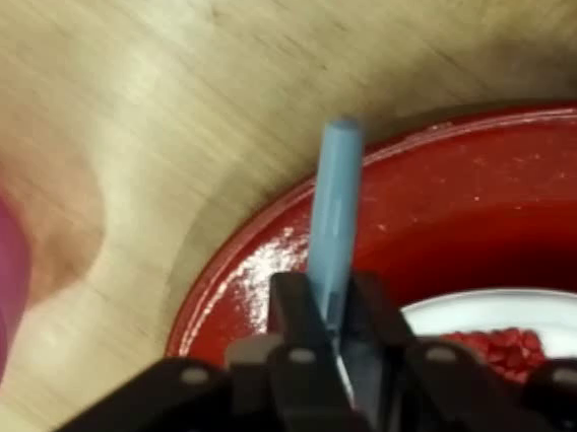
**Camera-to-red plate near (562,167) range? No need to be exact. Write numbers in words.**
twenty-one centimetres

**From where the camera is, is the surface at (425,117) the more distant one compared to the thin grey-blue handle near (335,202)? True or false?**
true

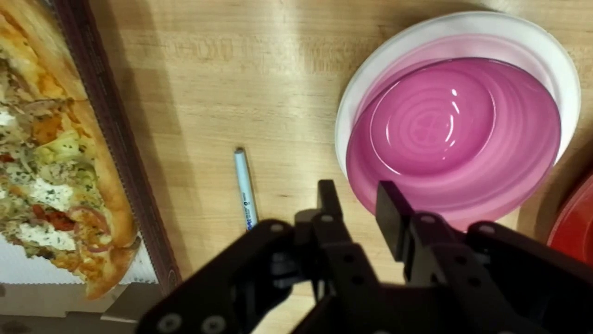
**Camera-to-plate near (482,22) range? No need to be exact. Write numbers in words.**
eighteen centimetres

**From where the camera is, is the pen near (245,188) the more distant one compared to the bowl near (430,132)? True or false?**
true

